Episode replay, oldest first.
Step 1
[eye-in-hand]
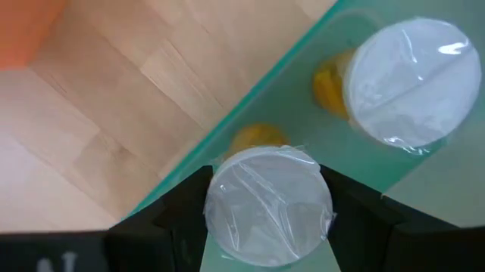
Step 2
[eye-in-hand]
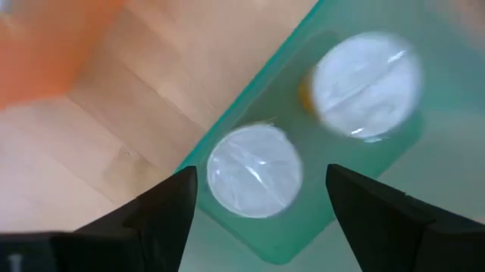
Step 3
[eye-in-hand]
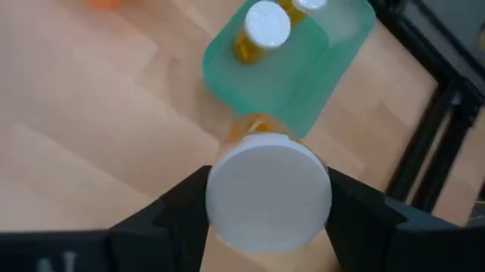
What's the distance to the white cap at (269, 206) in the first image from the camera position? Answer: I'd say 84 millimeters.
